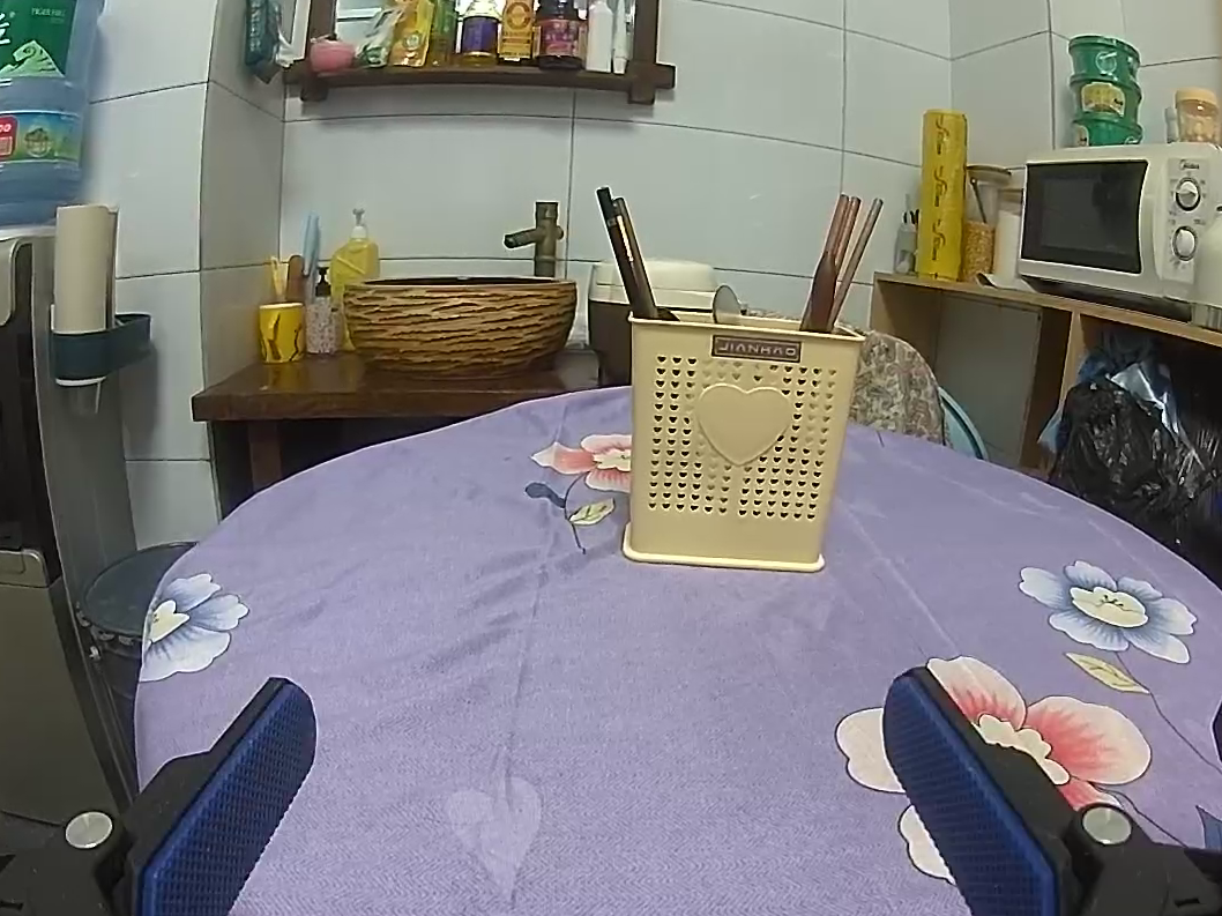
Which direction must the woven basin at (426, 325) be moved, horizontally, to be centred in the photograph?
right
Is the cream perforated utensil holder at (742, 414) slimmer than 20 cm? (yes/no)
yes
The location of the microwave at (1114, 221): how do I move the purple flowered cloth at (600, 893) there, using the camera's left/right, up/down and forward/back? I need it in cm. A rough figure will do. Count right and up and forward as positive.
82, 54, 65
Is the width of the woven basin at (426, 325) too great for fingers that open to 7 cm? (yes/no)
yes
